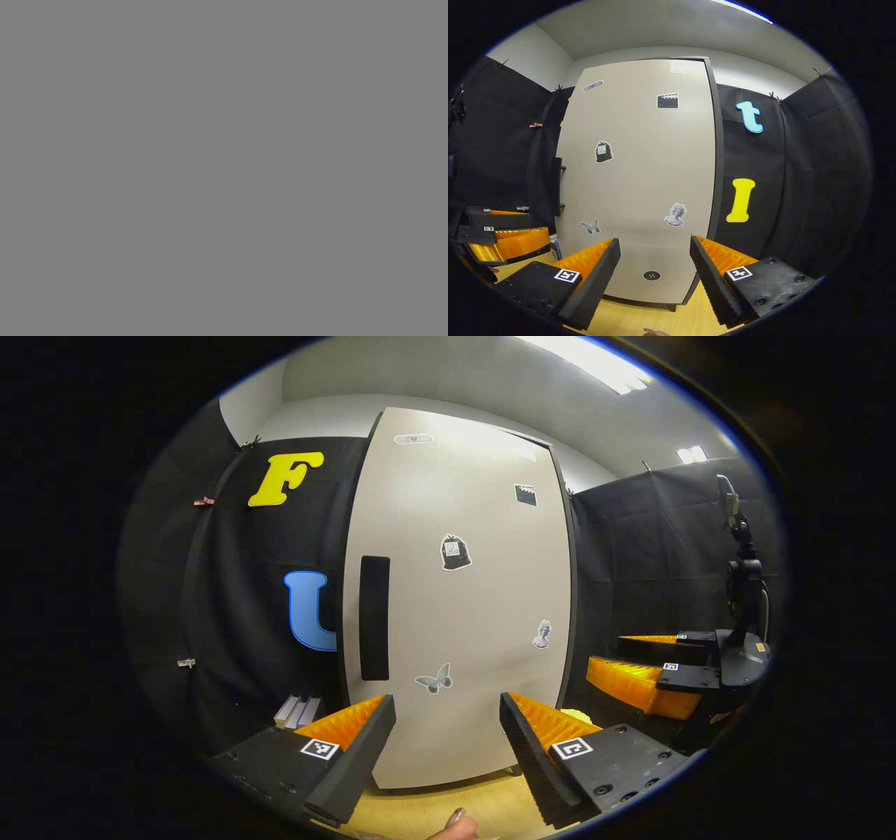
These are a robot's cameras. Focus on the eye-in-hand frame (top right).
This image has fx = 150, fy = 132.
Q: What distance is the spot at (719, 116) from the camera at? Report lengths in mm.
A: 283
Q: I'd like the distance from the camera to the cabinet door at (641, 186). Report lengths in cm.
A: 28.0
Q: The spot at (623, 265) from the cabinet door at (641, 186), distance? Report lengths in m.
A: 0.220
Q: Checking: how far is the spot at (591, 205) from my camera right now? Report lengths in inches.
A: 11.1
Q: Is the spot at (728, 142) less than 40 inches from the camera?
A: yes
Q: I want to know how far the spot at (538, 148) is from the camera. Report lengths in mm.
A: 725
